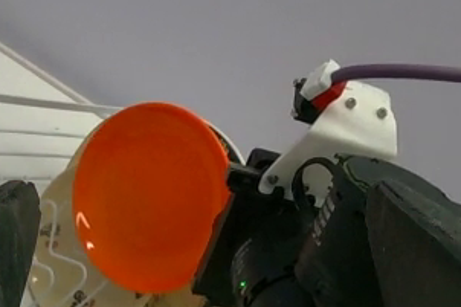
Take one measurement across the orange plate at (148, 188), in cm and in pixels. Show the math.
True size ≈ 14.3 cm
Opposite edges: (111, 278), (184, 108)
Apparent size = sqrt((184 - 111)^2 + (278 - 108)^2) = 185 px
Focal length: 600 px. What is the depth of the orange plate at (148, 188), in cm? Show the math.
Depth = focal length * true size / apparent size = 600 * 14.3 / 185 = 46.4 cm
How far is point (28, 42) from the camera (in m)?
0.79
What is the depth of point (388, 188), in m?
0.14
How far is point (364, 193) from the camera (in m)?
0.23
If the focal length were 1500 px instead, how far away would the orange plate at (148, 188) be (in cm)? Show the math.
Depth = focal length * true size / apparent size = 1500 * 14.3 / 185 = 115.9 cm
